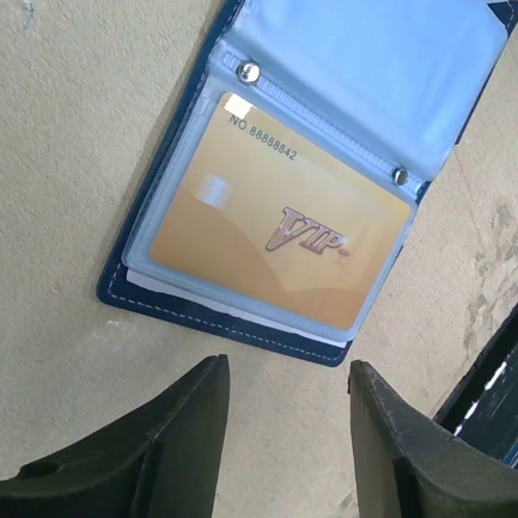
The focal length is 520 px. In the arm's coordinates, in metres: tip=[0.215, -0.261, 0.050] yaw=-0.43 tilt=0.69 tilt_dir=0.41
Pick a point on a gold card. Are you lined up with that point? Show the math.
Gold card: pixel (280, 227)
Going straight down, the gripper lands at: (240, 324)
Error right in the picture: about 0.013 m
Error up in the picture: about 0.034 m
Picture right, in the arm's axes = (cos(yaw), sin(yaw)) = (cos(-0.43), sin(-0.43)) = (0.909, -0.417)
Picture up, in the arm's axes = (-sin(yaw), cos(yaw)) = (0.417, 0.909)
Move = error right * picture right + error up * picture up = 0.013 * (0.909, -0.417) + 0.034 * (0.417, 0.909) = (0.026, 0.025) m
Target = tip + move = (0.215, -0.261) + (0.026, 0.025) = (0.241, -0.236) m
Length of the move = sqrt(0.026^2 + 0.025^2) = 0.036 m
Lined up (within 0.02 m)? 0.036 >= 0.02, so no
